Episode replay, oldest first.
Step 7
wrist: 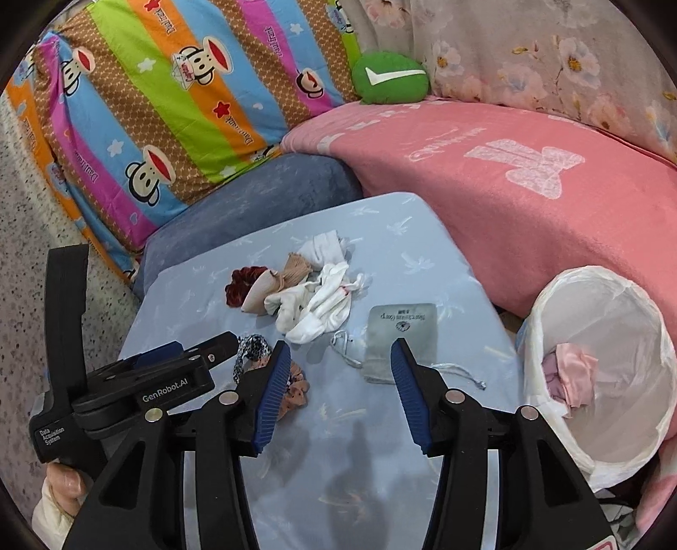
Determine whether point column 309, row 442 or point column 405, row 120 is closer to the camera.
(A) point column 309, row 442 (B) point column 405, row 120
A

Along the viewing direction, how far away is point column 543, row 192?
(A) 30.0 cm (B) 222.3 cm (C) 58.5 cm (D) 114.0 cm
A

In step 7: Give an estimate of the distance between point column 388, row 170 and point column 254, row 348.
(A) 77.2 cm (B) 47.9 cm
B

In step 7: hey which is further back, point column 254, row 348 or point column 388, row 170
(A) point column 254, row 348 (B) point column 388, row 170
B

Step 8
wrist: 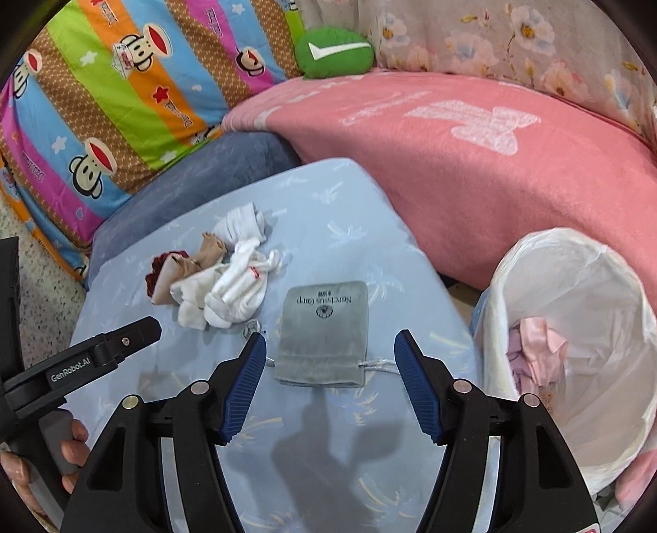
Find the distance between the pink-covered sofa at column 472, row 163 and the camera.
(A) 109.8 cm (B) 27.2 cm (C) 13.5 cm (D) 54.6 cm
B

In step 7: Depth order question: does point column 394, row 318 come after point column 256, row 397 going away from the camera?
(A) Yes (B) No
A

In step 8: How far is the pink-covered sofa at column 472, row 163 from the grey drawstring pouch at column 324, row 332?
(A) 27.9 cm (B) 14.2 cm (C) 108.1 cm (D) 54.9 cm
A

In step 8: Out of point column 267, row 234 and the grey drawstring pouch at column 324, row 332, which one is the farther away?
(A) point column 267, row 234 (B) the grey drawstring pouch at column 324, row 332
A

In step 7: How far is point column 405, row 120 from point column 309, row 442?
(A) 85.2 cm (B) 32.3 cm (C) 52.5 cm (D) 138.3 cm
A

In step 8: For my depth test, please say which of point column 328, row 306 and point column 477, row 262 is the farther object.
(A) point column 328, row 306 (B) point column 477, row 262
B

